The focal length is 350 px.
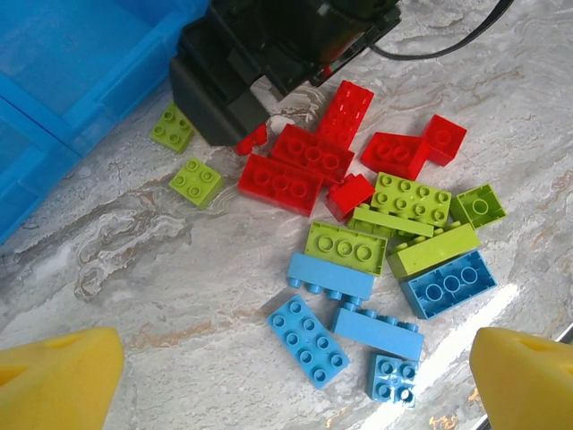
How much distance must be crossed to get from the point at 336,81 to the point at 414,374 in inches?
10.32

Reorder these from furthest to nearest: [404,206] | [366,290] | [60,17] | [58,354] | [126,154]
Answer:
[60,17] > [126,154] > [404,206] > [366,290] > [58,354]

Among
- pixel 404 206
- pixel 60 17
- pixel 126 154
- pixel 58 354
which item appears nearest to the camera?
pixel 58 354

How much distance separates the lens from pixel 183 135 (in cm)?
31.0

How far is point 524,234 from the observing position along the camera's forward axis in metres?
0.304

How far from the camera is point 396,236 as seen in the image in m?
0.297

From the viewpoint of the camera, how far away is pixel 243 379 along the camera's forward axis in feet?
0.888

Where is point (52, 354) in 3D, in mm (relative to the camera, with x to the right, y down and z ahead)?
(-51, 29, 74)

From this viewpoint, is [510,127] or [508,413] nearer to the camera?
[508,413]

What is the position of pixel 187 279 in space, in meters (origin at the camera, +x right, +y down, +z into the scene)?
(-0.085, 0.052, 0.288)

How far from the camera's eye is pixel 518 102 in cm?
33.6

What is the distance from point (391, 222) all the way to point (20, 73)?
0.366 m

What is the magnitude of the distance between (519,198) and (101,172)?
37.4 cm

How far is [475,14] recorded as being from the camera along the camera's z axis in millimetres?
361

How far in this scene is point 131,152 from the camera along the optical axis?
12.39 inches

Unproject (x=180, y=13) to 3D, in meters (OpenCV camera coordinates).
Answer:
(-0.091, -0.165, 0.285)

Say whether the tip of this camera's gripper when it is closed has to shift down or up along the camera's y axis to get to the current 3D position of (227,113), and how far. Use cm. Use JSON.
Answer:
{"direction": "up", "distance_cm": 9.5}

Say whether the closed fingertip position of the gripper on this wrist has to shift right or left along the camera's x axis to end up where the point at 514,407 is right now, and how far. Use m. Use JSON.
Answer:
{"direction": "right", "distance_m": 0.048}

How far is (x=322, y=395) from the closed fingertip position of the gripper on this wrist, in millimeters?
206

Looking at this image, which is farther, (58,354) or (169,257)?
(169,257)

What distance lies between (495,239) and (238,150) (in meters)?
0.236

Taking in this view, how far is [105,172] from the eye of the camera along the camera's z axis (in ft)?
1.016

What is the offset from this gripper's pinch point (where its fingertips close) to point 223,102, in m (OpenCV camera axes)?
(-0.040, -0.100, 0.110)

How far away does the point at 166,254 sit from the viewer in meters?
0.293

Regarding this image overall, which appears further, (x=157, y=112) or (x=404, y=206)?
(x=157, y=112)

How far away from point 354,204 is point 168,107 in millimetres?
187

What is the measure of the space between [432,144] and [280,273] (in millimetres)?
170
